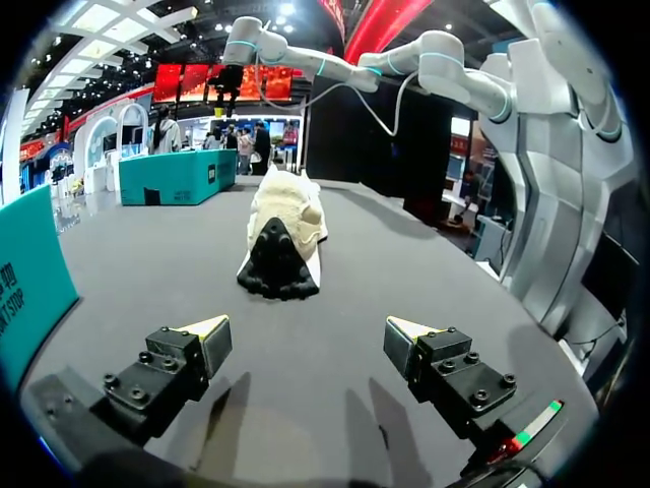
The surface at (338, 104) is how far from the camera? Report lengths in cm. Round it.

198

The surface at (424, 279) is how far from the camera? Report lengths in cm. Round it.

27

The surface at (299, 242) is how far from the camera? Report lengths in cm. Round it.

20

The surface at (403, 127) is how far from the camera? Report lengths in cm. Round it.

214

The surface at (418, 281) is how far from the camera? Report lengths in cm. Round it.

27

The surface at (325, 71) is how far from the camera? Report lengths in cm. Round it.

60

